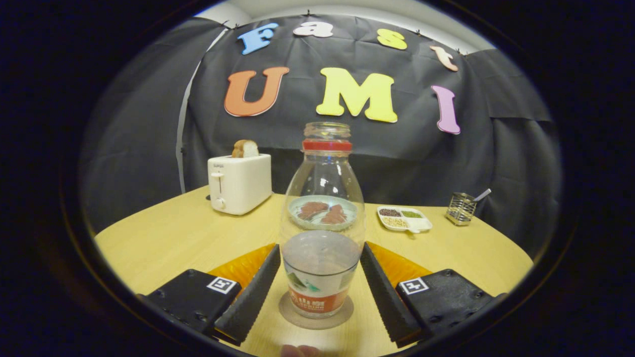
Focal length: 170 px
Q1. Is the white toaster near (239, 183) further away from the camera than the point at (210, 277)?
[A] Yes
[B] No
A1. [A] Yes

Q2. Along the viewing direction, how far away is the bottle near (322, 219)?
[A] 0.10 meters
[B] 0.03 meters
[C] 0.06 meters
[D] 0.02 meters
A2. [A] 0.10 meters

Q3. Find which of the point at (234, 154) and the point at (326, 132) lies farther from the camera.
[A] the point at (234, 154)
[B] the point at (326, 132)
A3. [A] the point at (234, 154)

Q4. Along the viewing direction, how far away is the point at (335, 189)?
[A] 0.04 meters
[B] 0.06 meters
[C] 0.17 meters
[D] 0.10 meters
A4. [D] 0.10 meters

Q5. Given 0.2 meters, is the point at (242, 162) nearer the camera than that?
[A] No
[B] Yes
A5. [A] No

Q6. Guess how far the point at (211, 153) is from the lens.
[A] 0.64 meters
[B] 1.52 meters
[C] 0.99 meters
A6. [A] 0.64 meters

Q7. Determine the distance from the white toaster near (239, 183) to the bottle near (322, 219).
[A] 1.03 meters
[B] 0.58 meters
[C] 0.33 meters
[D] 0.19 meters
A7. [C] 0.33 meters

